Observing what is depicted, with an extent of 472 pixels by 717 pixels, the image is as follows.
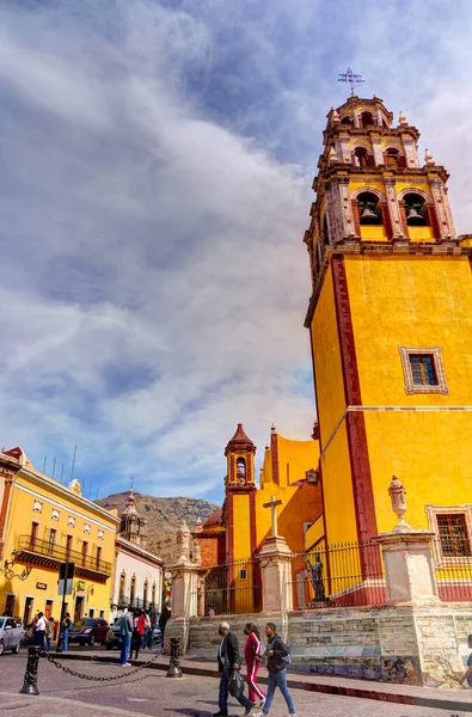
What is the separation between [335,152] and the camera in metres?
23.1

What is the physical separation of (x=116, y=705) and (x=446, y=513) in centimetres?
1054

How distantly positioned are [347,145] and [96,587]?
3138cm

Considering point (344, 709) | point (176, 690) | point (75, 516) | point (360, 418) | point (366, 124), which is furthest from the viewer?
point (75, 516)

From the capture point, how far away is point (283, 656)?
25.6ft

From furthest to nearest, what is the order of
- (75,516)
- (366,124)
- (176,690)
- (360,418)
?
(75,516), (366,124), (360,418), (176,690)

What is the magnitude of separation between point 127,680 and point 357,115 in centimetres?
2328

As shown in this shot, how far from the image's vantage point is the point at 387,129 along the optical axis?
78.1 feet

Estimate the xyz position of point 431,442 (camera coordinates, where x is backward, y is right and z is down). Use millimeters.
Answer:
(-16672, 5671, 2438)

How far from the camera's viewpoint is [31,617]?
1169 inches

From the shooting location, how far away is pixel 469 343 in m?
18.4

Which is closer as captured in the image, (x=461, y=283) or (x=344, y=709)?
(x=344, y=709)

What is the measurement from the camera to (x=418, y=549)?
448 inches

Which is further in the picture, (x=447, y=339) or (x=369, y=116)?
(x=369, y=116)

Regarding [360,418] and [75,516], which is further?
[75,516]

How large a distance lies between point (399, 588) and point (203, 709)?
4.78 meters

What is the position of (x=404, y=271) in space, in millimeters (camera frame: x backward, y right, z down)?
(-19562, 5721, -2942)

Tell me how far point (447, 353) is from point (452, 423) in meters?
2.44

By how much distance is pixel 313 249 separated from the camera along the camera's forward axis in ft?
80.5

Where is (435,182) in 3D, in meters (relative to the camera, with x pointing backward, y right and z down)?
(-21.80, 7.55, -6.67)

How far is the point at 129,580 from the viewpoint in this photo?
46031mm

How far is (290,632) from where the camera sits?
13.0 m

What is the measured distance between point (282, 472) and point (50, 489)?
525 inches
